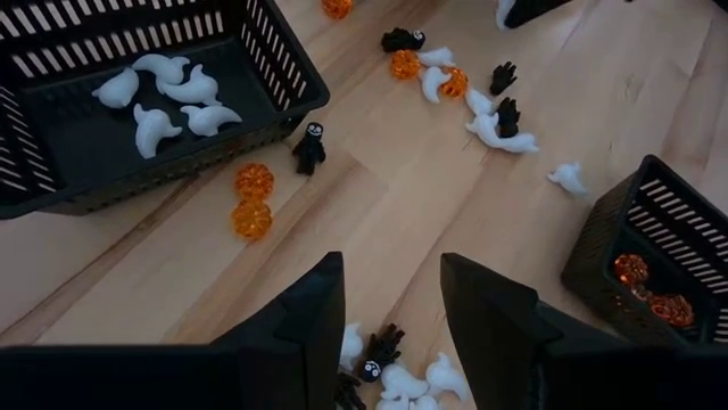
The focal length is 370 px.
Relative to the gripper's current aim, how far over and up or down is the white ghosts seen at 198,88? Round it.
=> 11 cm left, then 5 cm up
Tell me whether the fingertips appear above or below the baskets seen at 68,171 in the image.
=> below
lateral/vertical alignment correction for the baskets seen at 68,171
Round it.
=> 17 cm left, then 1 cm up
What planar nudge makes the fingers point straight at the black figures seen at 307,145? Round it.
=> 5 cm left, then 1 cm up
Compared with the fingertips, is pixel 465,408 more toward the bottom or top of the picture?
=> bottom
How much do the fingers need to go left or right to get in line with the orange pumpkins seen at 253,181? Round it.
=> 8 cm left
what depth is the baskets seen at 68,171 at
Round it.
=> ~20 cm
